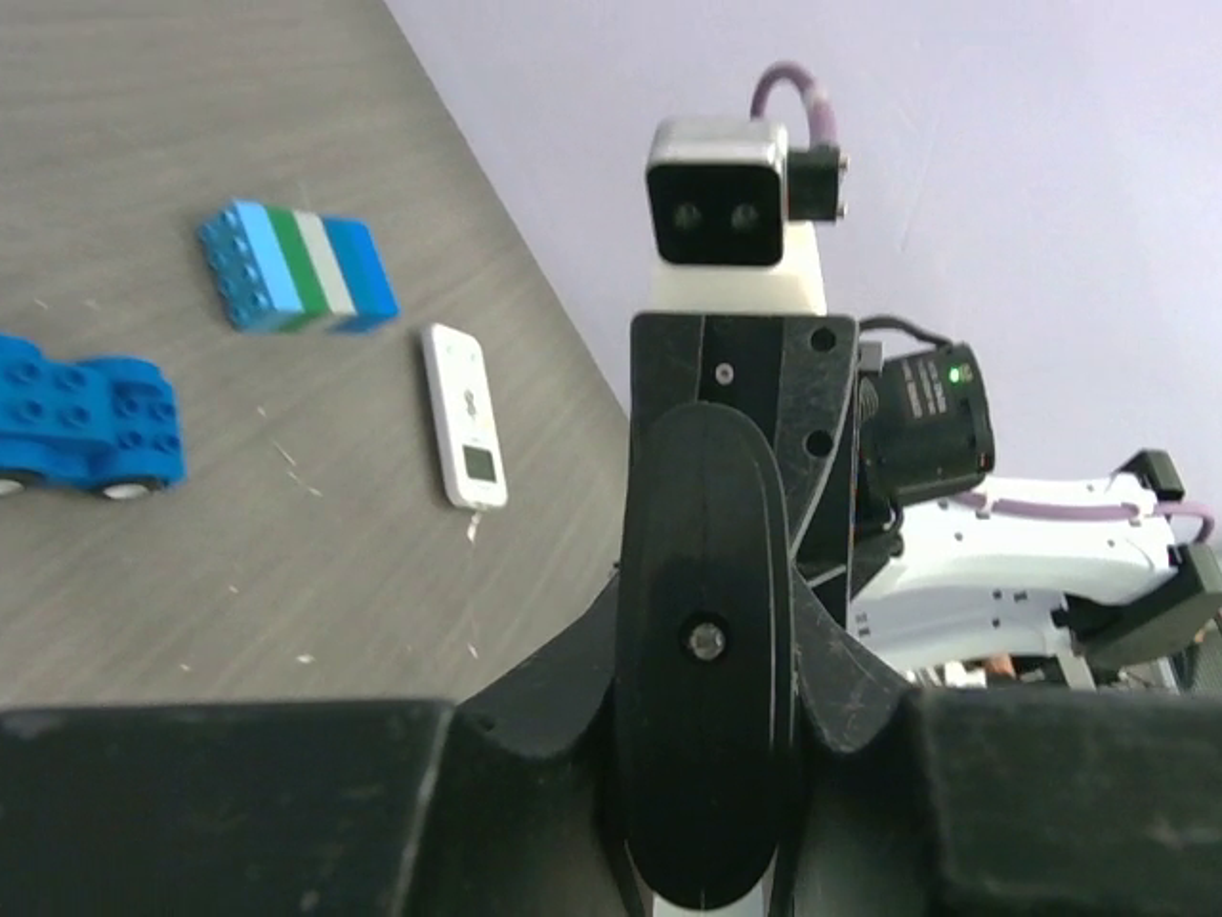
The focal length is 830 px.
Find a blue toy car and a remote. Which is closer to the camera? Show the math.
Blue toy car: pixel (27, 421), depth ~ 31.1 cm
Remote: pixel (455, 358), depth ~ 58.8 cm
Depths: 31.1 < 58.8
Answer: blue toy car
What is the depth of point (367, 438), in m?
0.517
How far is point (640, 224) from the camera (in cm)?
77.3
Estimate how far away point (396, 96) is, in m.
0.669
